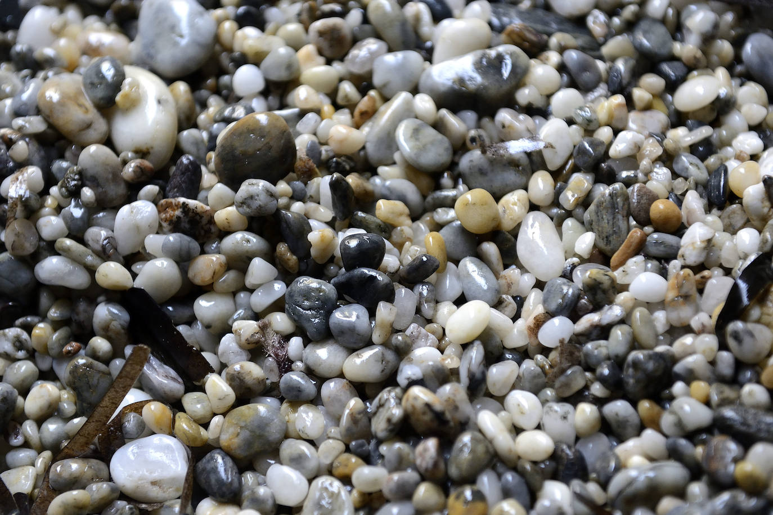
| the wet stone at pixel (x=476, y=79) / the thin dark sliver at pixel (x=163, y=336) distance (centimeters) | 9 |
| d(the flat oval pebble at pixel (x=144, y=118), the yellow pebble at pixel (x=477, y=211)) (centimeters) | 8 |
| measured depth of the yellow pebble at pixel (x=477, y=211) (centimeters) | 19 |
